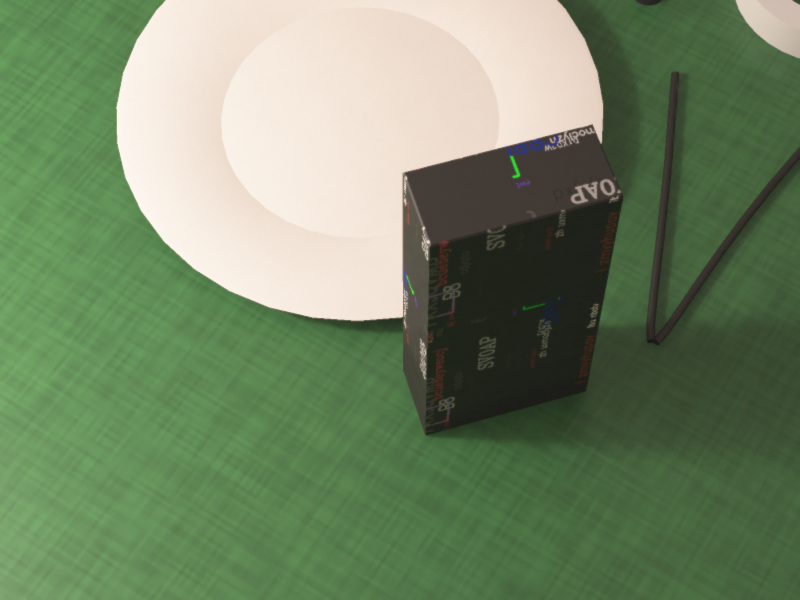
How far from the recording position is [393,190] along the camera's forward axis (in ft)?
3.333

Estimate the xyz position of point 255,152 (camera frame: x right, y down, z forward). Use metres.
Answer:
(-0.080, -0.081, 1.028)

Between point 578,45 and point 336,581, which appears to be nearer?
point 336,581

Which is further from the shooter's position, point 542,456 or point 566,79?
point 566,79

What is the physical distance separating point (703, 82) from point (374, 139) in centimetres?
19.0

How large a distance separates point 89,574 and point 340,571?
123mm

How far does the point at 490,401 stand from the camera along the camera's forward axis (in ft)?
3.071

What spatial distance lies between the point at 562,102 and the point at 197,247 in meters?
0.218

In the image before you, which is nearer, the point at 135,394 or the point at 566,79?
the point at 135,394

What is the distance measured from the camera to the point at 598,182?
2.621 feet

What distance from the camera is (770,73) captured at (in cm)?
105.8

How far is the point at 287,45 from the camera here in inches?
41.86

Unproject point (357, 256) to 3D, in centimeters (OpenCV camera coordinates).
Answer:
(-2.3, -2.3, 99.1)

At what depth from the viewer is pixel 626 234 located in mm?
1007

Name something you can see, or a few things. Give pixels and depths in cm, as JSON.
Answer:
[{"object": "plate", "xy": [330, 129], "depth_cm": 103.5}]

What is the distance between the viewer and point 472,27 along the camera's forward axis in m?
1.065

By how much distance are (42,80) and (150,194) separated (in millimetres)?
110

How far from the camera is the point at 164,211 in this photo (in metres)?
0.998
